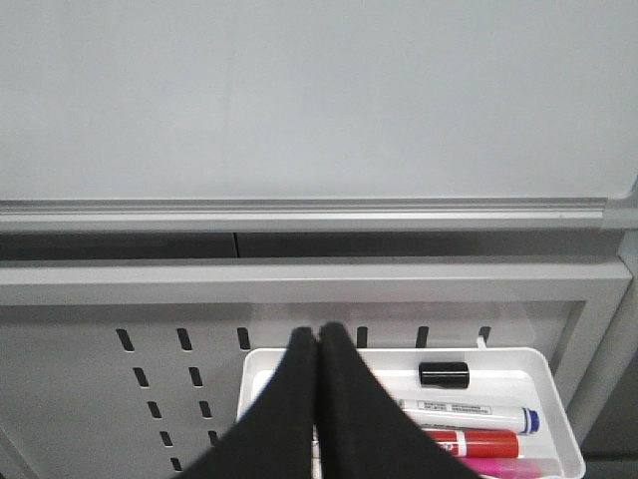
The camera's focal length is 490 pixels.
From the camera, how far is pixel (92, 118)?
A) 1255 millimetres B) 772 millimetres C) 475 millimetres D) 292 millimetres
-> D)
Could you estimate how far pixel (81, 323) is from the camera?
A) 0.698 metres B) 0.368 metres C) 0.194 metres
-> B)
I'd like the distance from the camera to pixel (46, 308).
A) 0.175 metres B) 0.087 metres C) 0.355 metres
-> C)
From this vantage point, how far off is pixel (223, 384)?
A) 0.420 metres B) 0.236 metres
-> A)
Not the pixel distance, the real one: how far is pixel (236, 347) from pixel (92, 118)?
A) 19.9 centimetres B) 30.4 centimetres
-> A)
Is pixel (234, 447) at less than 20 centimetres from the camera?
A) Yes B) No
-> A)
